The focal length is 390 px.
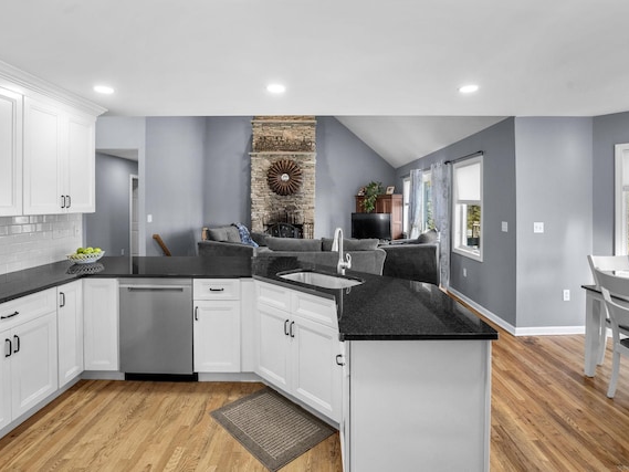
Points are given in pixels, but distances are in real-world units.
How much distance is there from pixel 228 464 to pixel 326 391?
63 cm

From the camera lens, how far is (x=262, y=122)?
8.74 m

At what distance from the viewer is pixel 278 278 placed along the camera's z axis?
2.59m

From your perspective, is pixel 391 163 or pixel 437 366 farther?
pixel 391 163

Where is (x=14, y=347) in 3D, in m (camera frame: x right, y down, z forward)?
(-1.73, 0.64, 2.28)

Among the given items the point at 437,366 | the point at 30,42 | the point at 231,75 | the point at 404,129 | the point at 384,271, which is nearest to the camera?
the point at 437,366

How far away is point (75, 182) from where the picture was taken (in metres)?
3.28

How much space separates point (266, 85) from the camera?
3070mm

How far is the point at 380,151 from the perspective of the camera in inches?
358

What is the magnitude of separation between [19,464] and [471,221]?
17.9 ft

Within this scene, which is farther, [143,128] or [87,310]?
[143,128]

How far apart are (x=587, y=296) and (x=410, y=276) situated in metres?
2.49

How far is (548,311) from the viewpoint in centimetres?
414

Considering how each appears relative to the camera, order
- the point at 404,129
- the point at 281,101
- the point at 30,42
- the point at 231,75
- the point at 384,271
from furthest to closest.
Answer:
the point at 404,129 → the point at 384,271 → the point at 281,101 → the point at 231,75 → the point at 30,42

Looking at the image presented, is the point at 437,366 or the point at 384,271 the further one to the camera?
the point at 384,271

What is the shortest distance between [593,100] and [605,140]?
0.83 metres

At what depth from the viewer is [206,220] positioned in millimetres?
8908

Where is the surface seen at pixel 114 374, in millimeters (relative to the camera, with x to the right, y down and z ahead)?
(-1559, 1078, 3064)

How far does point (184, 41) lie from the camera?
2.27 meters

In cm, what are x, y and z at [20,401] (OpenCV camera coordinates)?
(-174, 98, 233)

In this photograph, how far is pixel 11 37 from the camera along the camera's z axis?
222 cm

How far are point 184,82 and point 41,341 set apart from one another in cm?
205

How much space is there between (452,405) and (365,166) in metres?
8.19
